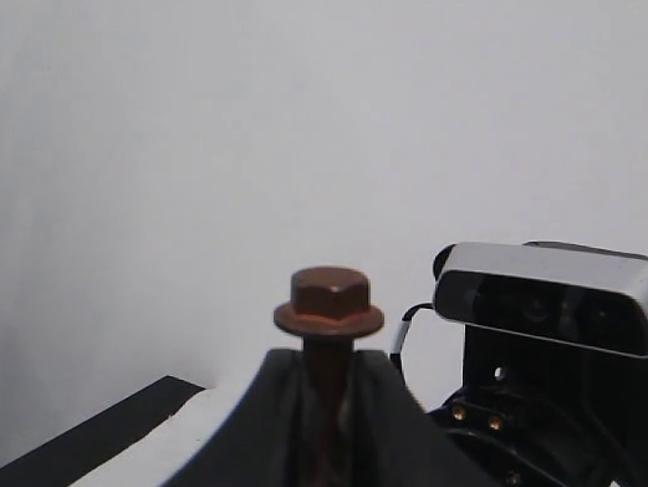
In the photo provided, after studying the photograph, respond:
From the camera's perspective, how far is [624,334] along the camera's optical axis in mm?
197

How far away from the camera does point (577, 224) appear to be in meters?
0.596

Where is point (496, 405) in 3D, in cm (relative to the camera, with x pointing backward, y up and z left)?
(-21.0, -5.4, -5.8)

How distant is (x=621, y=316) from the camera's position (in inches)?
7.70

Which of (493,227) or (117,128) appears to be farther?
(117,128)

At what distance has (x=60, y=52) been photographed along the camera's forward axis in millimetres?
791

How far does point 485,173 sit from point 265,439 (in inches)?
22.29

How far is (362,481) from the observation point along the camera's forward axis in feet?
0.316

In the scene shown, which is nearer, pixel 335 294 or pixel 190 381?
pixel 335 294

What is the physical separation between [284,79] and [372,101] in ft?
0.351

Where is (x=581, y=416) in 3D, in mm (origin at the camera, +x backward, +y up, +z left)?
(-228, -62, -93)

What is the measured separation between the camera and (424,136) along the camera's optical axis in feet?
2.072

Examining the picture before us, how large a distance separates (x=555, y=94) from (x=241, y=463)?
1.873 feet

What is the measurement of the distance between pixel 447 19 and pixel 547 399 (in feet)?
1.513

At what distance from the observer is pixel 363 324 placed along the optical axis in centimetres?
10.9

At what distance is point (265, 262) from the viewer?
2.423ft

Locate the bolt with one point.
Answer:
(328, 300)

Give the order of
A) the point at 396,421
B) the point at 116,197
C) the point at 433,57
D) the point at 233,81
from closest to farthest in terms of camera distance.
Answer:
the point at 396,421 → the point at 433,57 → the point at 233,81 → the point at 116,197
